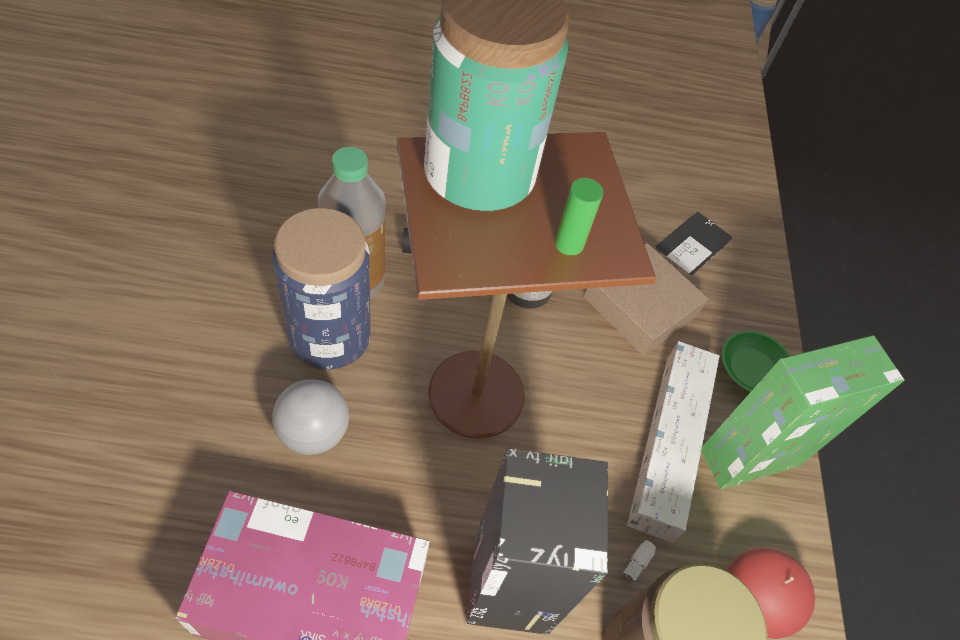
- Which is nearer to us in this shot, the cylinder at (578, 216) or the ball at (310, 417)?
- the cylinder
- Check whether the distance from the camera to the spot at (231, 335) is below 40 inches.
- yes
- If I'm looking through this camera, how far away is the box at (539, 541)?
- ~18.3 inches
